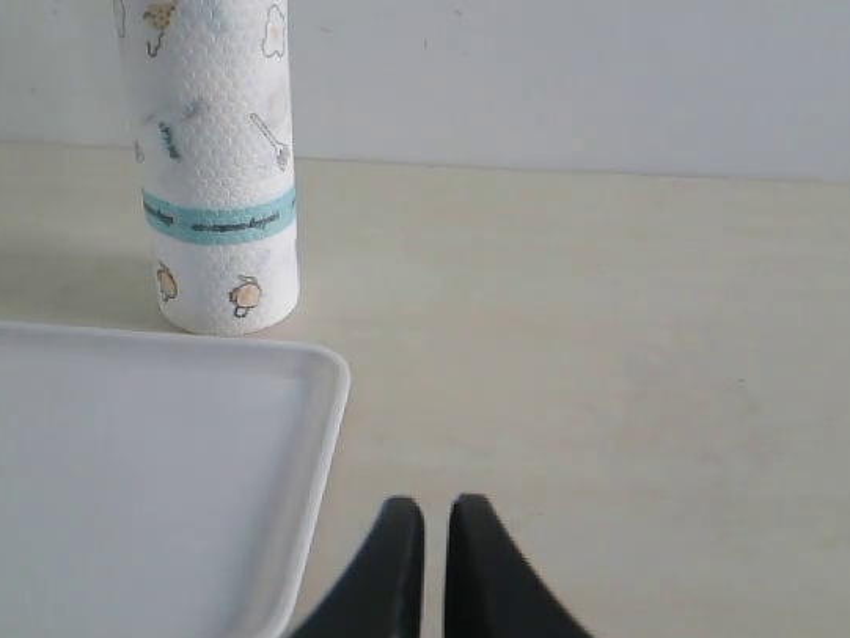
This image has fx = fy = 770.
Robot, how far are your fingertips from the printed paper towel roll near <206, 62>? A rough figure will do. Answer: 313 millimetres
How far away is the white tray near <137, 475> from the hand's fingertips? A rough figure will do. Answer: 275 millimetres
